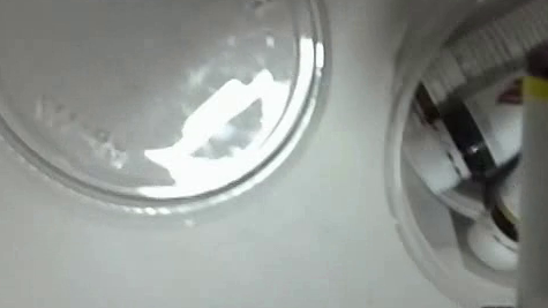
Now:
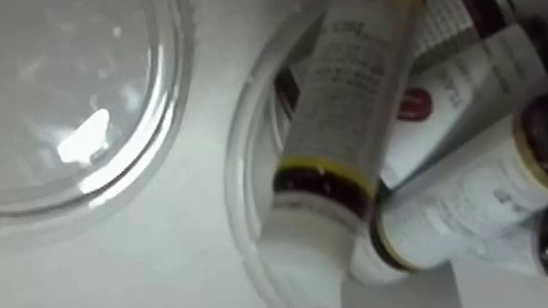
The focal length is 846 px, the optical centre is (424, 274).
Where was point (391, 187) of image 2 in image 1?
[500, 160]
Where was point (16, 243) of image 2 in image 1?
[177, 224]
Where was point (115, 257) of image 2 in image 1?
[258, 235]
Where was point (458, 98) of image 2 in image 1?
out of view
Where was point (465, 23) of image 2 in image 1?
out of view
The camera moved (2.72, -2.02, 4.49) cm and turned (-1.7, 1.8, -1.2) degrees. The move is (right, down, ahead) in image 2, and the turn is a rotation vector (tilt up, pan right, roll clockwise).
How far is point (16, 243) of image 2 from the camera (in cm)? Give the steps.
Same point in image 1: (177, 224)
Lens distortion: small
Corrected for the turn = (177, 224) rotated by (1.7, -1.8, 1.2) degrees = (149, 193)
Parallax in x = 149 - 16 = 133 px
Pixels from centre = 149 - 424 = -275 px
Depth = (focal length * move right - pixels from centre * move ahead) / parallax = (846 * 2.72 - (-275) * 4.49) / 133 = (2301.12 - (-1234.75)) / 133 = 3535.87 / 133 = 26.6 cm
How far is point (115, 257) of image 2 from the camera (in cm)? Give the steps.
Same point in image 1: (258, 235)
Lens distortion: small
Corrected for the turn = (258, 235) rotated by (1.7, -1.8, 1.2) degrees = (231, 206)
Parallax in x = 231 - 115 = 116 px
Pixels from centre = 231 - 424 = -193 px
Depth = (focal length * move right - pixels from centre * move ahead) / parallax = (846 * 2.72 - (-193) * 4.49) / 116 = (2301.12 - (-866.57)) / 116 = 3167.69 / 116 = 27.3 cm
